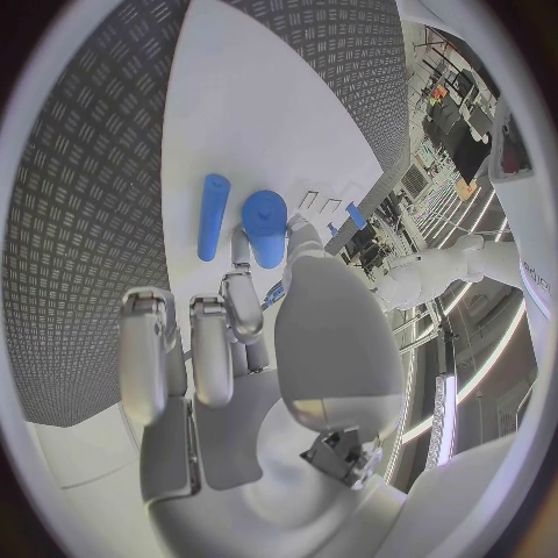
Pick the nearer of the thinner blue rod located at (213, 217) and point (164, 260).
the thinner blue rod located at (213, 217)

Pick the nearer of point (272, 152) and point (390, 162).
point (272, 152)

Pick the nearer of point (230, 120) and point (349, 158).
point (230, 120)

